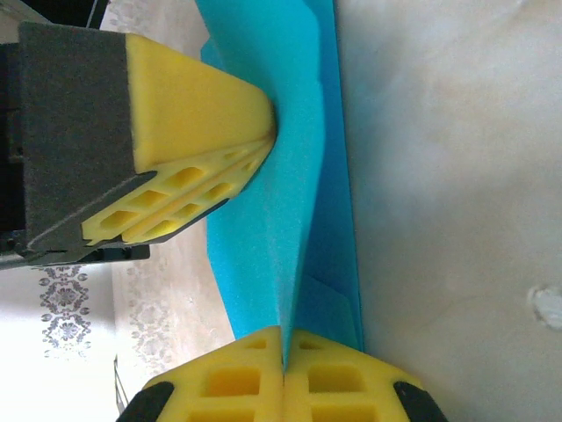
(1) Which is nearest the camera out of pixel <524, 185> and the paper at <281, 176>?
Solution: pixel <524, 185>
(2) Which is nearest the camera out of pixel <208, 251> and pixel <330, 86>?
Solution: pixel <330, 86>
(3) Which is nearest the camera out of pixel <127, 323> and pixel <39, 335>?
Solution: pixel <127, 323>
